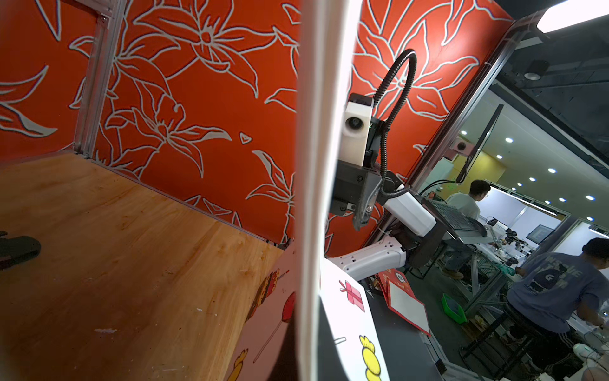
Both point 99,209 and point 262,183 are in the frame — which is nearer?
point 99,209

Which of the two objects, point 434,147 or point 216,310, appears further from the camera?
point 434,147

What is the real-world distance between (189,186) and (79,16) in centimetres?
48.4

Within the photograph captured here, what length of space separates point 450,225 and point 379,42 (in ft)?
1.797

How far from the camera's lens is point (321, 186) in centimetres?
6.9

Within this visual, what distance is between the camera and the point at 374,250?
523mm

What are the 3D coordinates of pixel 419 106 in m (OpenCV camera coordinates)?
(0.353, -0.231, 0.676)

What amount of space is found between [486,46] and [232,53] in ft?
2.473

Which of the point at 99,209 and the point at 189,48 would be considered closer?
the point at 99,209

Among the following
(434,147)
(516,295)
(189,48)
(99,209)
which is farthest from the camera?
(516,295)

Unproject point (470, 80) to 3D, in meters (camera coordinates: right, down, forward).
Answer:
(0.499, -0.300, 0.656)

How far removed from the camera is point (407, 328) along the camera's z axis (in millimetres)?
708

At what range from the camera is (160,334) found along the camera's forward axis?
362mm

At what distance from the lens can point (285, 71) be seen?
2.113 feet

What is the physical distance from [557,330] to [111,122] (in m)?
3.042

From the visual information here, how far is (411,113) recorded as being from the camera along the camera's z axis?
0.682m

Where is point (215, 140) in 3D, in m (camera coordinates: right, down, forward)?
(-0.306, -0.137, 0.706)

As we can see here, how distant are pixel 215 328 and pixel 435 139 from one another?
776 millimetres

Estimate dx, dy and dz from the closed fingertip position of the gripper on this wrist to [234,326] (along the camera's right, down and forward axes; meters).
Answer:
(-0.151, 0.221, 0.340)

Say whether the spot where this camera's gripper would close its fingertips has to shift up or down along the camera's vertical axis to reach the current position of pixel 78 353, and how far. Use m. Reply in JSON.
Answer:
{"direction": "down", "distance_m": 0.170}

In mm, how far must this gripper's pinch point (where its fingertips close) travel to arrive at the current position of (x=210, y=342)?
409

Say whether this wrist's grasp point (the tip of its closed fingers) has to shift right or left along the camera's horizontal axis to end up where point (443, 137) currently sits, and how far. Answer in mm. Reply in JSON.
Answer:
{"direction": "right", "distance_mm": 431}

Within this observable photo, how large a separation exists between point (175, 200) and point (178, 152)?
0.151 m

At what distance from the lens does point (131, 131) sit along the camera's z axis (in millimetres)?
692

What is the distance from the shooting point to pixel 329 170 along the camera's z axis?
6.9cm

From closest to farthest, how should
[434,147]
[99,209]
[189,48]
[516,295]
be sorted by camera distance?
[99,209]
[189,48]
[434,147]
[516,295]

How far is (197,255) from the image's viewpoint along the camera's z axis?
0.537 metres
